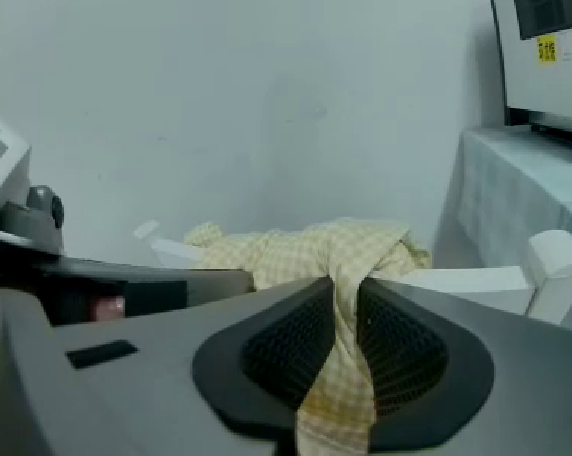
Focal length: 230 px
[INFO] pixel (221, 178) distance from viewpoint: 944mm
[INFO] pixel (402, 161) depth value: 744mm
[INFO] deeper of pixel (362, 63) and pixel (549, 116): pixel (362, 63)
